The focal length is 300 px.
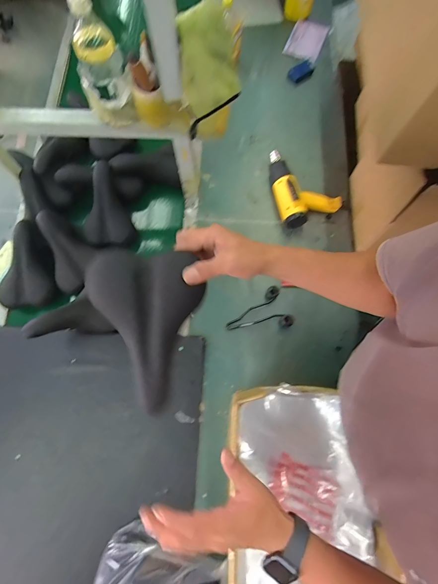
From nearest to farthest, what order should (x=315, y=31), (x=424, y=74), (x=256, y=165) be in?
1. (x=424, y=74)
2. (x=256, y=165)
3. (x=315, y=31)

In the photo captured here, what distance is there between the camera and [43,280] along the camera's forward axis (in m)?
0.86

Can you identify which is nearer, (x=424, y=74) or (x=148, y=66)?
(x=148, y=66)

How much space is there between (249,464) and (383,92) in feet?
3.25

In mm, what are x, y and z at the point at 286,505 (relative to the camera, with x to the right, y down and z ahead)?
(154, 484, 675)

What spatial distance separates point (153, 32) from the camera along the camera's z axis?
532 millimetres

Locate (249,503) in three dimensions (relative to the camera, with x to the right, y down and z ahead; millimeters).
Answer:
(39, 272, 381)

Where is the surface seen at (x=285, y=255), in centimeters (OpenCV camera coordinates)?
(9.8, -5.5, 43.8)

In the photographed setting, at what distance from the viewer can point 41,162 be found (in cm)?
88.5

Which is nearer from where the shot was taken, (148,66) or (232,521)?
(232,521)

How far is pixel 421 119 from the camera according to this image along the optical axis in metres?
0.50

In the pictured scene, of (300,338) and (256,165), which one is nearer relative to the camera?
(300,338)

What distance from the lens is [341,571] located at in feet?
1.27

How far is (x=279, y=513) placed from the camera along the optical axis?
392mm

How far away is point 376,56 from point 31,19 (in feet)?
4.78

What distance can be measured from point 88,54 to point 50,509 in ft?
3.37

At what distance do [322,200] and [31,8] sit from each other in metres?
1.49

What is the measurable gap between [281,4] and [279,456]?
71.10 inches

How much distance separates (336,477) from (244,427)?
0.788 feet

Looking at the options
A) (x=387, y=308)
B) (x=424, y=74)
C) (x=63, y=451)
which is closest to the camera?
(x=387, y=308)

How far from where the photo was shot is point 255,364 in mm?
833

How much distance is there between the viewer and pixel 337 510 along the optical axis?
69.5cm

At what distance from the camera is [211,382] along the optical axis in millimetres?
817
